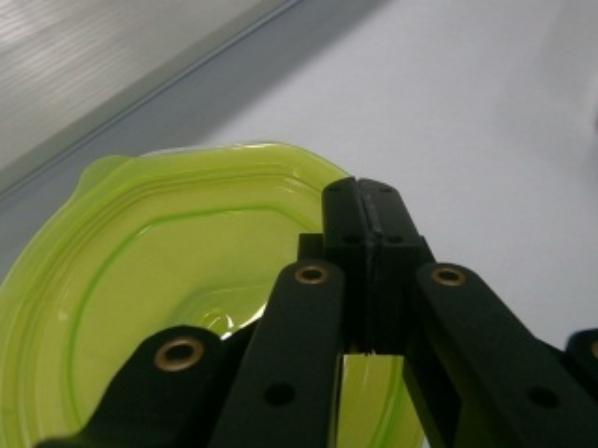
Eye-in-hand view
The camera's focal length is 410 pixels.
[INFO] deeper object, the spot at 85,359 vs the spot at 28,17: spot at 28,17
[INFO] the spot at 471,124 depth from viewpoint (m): 0.203
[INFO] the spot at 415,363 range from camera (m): 0.079
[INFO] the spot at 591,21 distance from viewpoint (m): 0.239
